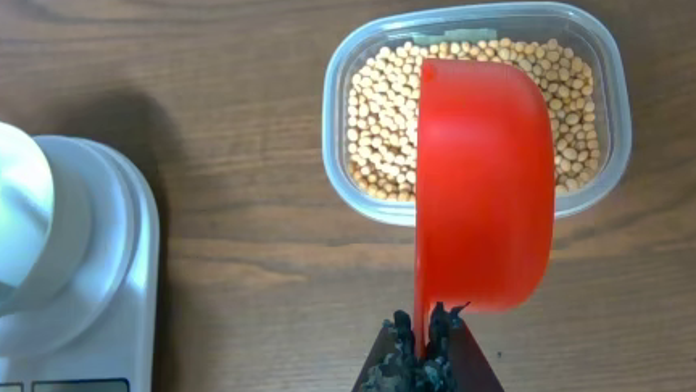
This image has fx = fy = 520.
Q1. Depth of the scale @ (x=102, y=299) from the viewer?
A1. It's roughly 34.1 centimeters from the lens.

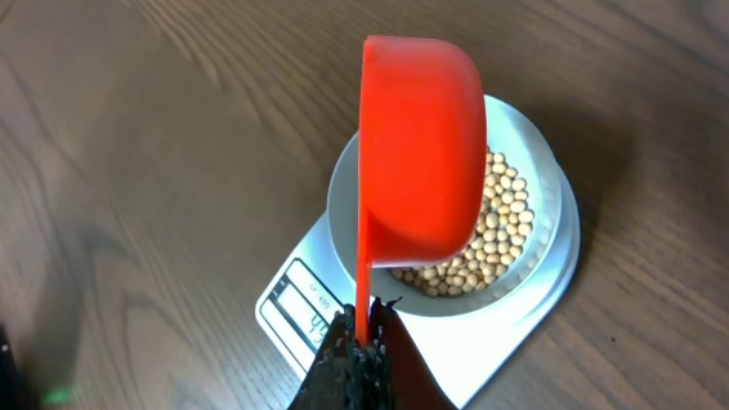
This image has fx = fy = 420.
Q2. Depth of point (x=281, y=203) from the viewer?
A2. It's roughly 35.1 centimeters from the lens.

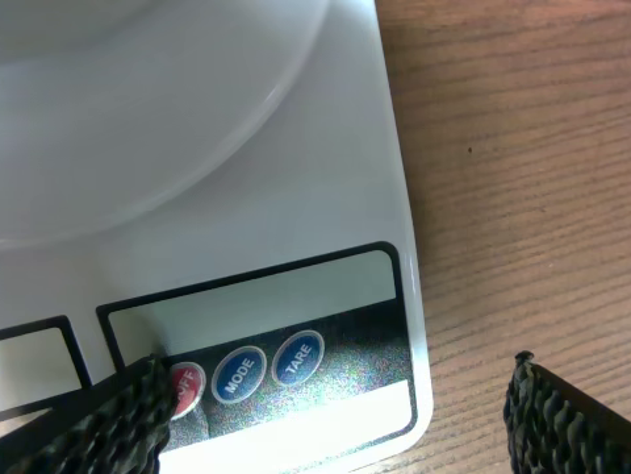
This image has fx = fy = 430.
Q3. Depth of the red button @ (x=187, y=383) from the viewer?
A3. It's roughly 10.0 centimeters from the lens.

